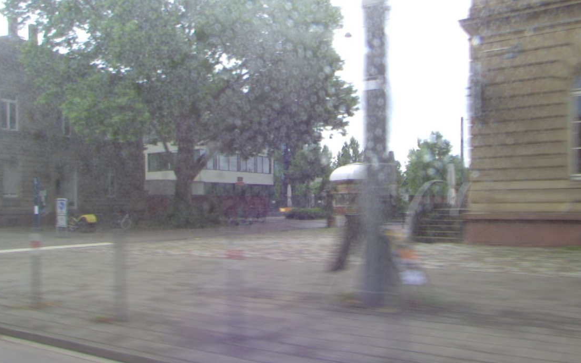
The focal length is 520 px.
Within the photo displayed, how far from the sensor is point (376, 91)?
685cm

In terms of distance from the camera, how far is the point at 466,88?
565 inches

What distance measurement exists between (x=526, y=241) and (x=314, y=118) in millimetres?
20629

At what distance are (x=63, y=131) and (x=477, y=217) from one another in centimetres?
3034

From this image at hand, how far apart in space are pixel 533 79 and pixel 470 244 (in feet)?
14.3

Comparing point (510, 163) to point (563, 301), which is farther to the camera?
point (510, 163)

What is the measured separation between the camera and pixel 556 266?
1009 centimetres

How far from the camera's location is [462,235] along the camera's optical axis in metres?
14.7

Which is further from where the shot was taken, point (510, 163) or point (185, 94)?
point (185, 94)

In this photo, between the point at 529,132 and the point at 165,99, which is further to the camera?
the point at 165,99

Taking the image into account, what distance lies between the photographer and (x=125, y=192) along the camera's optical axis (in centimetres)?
3771

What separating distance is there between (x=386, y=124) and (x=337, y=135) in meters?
25.9

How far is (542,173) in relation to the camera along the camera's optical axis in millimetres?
13196

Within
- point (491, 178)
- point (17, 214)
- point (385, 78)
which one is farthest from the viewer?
point (17, 214)

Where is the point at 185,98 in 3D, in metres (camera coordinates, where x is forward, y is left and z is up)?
(27.38, 5.52, 4.20)

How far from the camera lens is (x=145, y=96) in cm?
2737

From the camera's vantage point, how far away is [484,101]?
14.0 metres

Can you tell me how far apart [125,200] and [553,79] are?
31.0 metres

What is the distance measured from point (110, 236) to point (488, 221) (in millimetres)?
17166

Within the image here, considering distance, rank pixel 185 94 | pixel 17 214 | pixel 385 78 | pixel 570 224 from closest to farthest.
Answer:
pixel 385 78
pixel 570 224
pixel 185 94
pixel 17 214

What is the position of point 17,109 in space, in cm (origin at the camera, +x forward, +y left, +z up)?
(3610, 1902, 482)

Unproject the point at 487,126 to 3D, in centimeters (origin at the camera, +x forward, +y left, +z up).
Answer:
(1395, -525, 140)

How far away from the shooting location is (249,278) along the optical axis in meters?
9.52
